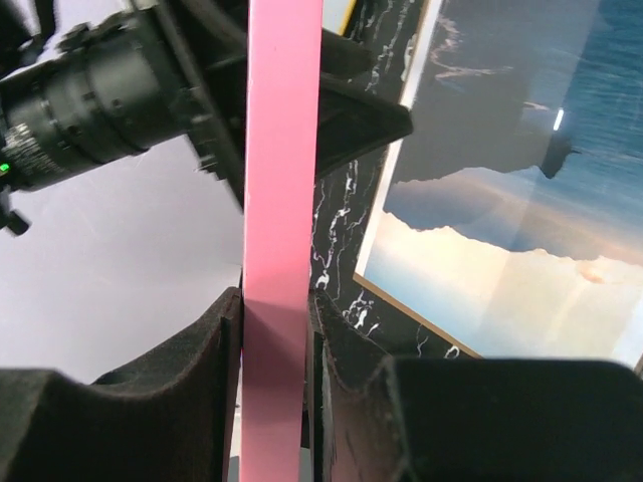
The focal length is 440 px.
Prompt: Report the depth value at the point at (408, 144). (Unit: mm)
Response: Roughly 495 millimeters from the viewpoint.

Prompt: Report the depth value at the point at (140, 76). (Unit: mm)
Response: Roughly 194 millimeters from the viewpoint.

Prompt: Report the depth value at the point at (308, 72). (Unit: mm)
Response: Roughly 119 millimeters from the viewpoint.

